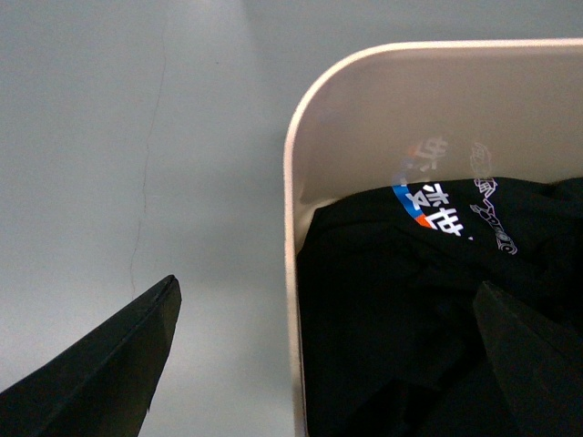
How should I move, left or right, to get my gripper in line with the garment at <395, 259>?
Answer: right
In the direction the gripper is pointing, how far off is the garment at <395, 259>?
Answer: Around 16.5 cm to go.
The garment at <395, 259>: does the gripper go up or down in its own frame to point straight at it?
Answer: The gripper should go down.
